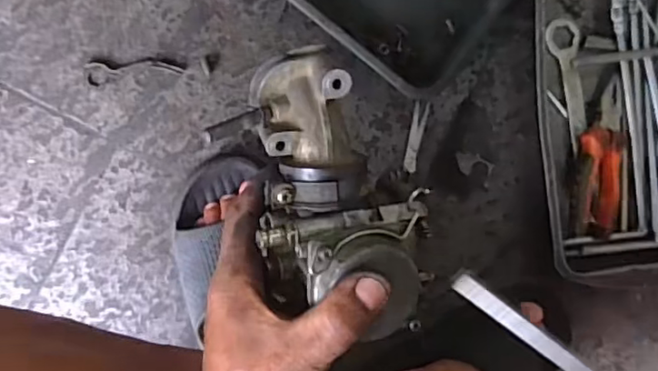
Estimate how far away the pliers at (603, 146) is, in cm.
61.5
